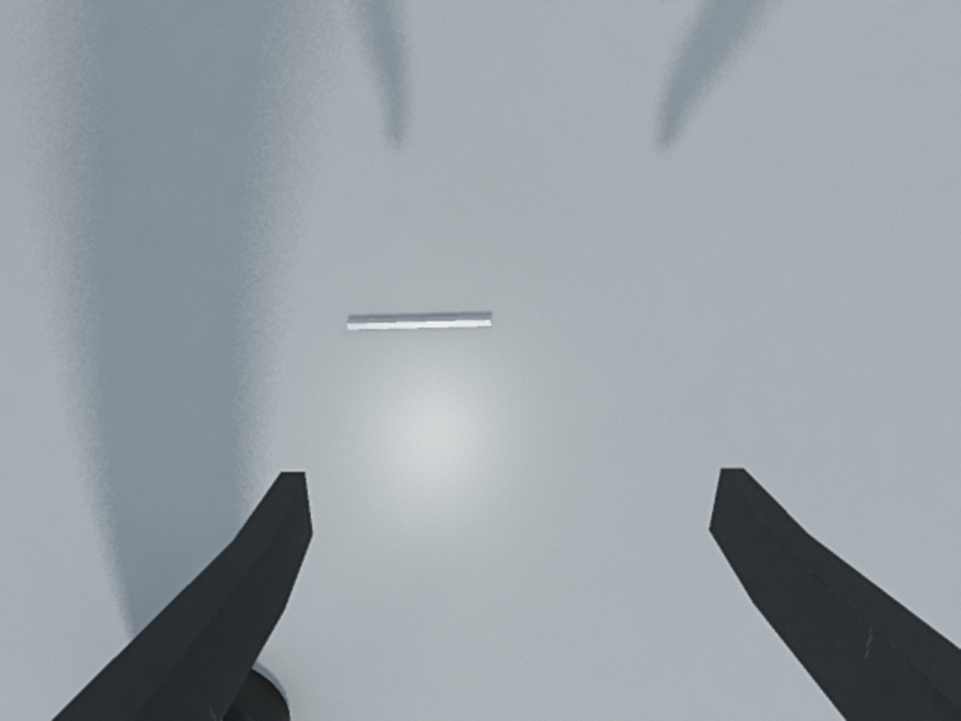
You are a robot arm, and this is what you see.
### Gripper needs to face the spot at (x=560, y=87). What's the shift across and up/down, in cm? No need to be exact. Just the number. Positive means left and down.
(-2, -9)

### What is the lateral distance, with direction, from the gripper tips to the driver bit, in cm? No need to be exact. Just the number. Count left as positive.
+3

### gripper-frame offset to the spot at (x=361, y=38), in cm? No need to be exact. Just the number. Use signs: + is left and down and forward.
(+5, -10, +13)

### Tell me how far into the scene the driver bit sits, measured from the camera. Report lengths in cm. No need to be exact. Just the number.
23

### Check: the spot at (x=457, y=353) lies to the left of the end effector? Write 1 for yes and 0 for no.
1

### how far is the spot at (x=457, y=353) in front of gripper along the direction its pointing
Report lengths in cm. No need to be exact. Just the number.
12

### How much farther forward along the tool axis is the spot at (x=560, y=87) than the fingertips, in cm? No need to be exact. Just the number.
12

